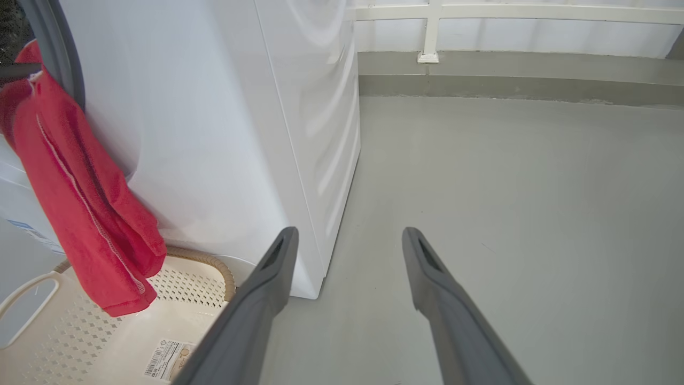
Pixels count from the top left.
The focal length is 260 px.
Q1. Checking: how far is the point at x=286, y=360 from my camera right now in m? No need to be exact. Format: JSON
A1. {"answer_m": 0.41}

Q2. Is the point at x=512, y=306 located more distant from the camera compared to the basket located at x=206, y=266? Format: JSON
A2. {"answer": true}

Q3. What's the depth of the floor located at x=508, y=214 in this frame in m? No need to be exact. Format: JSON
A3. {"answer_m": 0.56}

